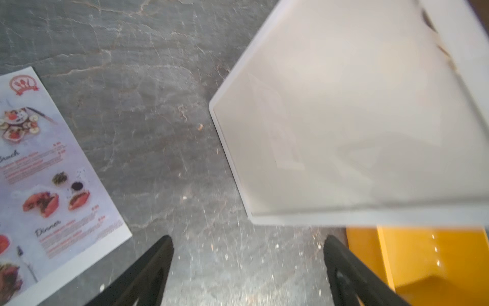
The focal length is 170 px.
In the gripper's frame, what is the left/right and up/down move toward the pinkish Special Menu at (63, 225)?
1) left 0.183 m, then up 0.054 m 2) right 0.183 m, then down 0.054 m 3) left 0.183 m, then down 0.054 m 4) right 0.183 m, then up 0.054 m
3
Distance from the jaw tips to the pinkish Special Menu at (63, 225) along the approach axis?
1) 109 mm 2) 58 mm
2
